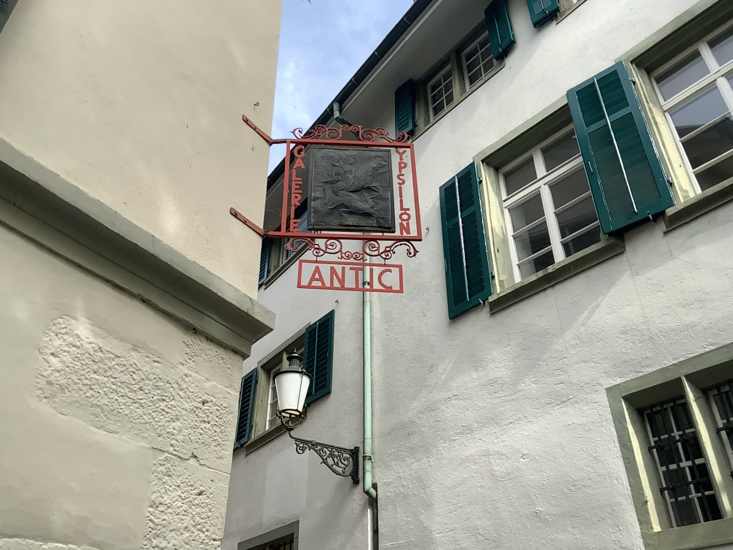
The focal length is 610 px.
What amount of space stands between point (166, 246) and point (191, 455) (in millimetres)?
691

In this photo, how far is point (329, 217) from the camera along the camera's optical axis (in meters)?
2.72

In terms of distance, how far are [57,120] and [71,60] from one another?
271 millimetres

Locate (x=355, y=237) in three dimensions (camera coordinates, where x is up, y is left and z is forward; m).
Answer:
(0.16, 0.02, 2.66)

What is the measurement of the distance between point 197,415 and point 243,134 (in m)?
1.36

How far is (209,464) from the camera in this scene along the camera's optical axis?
6.63ft

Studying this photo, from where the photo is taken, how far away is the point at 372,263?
2.63 metres

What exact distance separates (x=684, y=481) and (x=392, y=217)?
10.5ft

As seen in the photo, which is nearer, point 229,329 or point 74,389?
point 74,389

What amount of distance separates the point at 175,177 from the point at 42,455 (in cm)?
113

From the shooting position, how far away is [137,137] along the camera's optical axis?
2207 mm

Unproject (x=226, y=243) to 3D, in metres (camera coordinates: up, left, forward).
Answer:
(0.13, 0.54, 2.45)

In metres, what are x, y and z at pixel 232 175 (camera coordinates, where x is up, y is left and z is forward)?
(0.43, 0.56, 2.63)

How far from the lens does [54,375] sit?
1.65m

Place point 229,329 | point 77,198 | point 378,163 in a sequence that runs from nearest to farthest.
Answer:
point 77,198 < point 229,329 < point 378,163

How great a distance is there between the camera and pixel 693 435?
438cm

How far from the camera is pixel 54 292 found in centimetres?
172

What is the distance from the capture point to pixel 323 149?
9.64 ft

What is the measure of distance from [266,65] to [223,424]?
1899 millimetres

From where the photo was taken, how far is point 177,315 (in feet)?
6.85

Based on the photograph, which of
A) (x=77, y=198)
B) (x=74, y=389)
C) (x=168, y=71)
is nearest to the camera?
(x=74, y=389)

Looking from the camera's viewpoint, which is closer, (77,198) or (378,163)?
(77,198)
